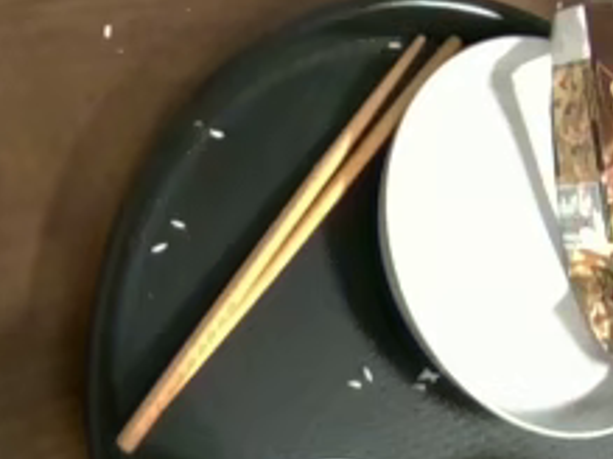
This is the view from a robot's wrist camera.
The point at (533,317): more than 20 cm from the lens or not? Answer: yes
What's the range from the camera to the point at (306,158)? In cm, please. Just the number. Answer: 40.9
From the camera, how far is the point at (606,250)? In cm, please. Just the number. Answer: 45.0
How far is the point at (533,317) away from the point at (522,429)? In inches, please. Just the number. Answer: 2.1
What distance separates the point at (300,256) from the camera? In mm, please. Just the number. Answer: 398
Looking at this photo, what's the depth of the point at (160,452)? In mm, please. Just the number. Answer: 348
